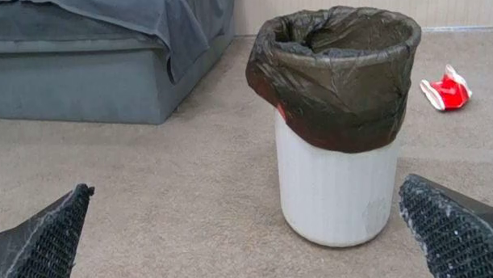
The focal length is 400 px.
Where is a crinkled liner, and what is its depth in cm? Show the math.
Position in the image: (333, 68)
Opposite edges: (250, 57), (407, 90)
Apparent span = sqrt((407 - 250)^2 + (90 - 57)^2) = 160 px
Physical span: about 24.0 cm
Distance from the camera = focal length * physical span / apparent span = 400 * 24.0 / 160 = 60.0 cm
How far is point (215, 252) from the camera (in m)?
0.66
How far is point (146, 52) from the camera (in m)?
1.06
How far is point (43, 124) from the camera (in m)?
1.23
